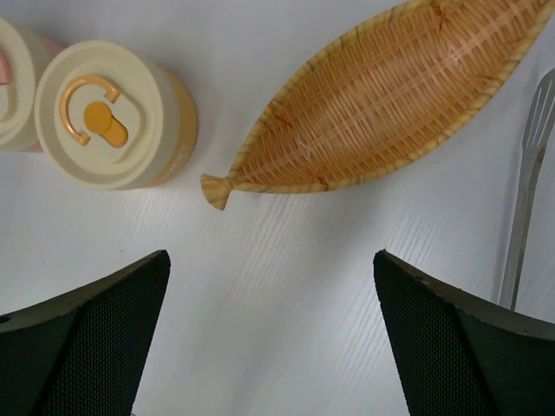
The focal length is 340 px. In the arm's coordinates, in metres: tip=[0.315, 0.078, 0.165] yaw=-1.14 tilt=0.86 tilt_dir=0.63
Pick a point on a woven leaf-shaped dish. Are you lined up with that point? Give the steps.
Woven leaf-shaped dish: at (390, 90)
Spot straight below the gripper: (310, 228)
Error right in the image ≈ 0.064 m
Error up in the image ≈ 0.111 m
Image right, in the arm's axes = (cos(yaw), sin(yaw)) = (cos(-1.14), sin(-1.14)) = (0.418, -0.909)
Image up, in the arm's axes = (-sin(yaw), cos(yaw)) = (0.909, 0.418)
Move = error right * image right + error up * image up = 0.064 * (0.418, -0.909) + 0.111 * (0.909, 0.418) = (0.128, -0.012) m
New position = tip + move = (0.315, 0.078) + (0.128, -0.012) = (0.443, 0.066) m
Distance to move = sqrt(0.128^2 + (-0.012)^2) = 0.129 m
Lined up (within 0.02 m)? 0.129 >= 0.02, so no
